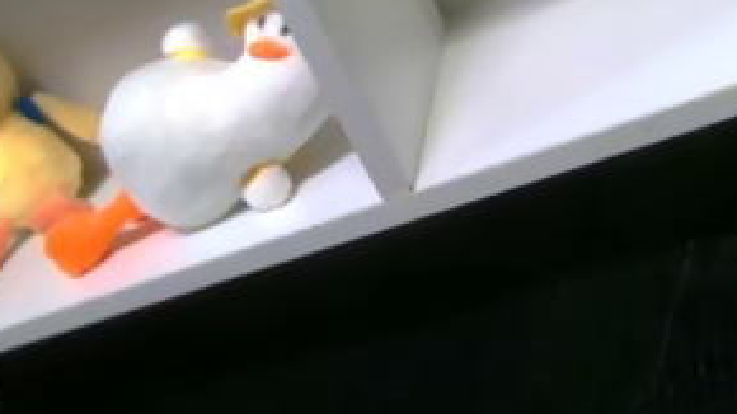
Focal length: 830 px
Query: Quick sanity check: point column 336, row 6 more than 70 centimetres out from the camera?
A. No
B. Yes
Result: A
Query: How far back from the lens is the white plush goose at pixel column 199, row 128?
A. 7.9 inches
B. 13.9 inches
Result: B
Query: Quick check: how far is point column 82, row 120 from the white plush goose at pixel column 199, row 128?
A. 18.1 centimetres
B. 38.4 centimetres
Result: A
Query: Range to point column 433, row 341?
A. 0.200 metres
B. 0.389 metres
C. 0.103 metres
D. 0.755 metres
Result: B
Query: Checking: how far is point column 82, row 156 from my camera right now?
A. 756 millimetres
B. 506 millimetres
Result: B
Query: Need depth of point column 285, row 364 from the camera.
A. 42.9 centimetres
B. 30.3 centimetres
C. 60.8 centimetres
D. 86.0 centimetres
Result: A
